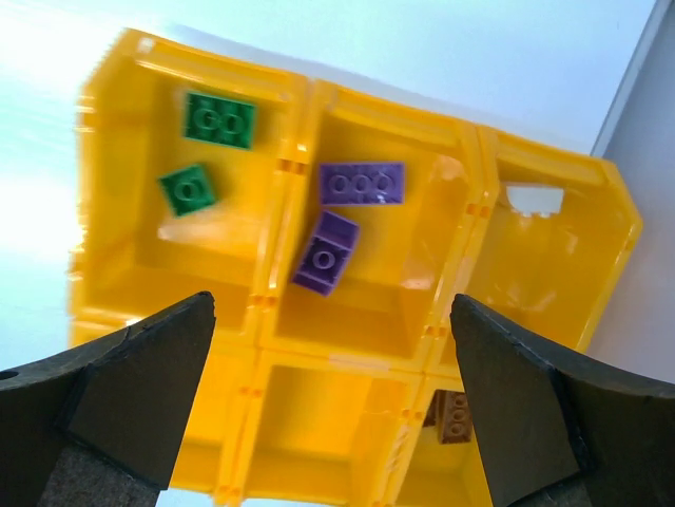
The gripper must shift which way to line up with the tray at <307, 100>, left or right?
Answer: It's left for the tray at <307, 100>.
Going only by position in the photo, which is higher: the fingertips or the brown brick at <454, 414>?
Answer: The fingertips are higher in the photo.
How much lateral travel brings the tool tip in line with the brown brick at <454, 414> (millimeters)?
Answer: My estimate is 108 millimeters to the right.
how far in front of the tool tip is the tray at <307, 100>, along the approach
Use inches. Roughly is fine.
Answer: Around 6 inches to go.
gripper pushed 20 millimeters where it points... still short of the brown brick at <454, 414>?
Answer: yes
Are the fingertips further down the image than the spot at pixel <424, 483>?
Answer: No.
